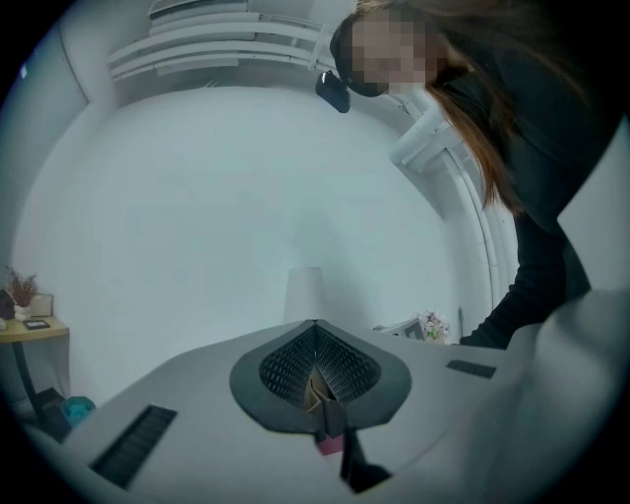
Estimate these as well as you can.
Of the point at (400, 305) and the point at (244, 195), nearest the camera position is the point at (244, 195).
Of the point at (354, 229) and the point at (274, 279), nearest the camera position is the point at (274, 279).
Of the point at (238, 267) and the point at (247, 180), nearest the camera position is the point at (238, 267).
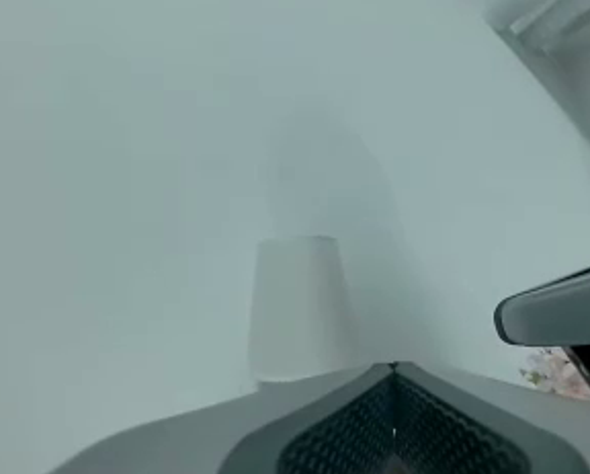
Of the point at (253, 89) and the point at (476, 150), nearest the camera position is the point at (253, 89).
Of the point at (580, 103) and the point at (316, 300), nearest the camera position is the point at (316, 300).
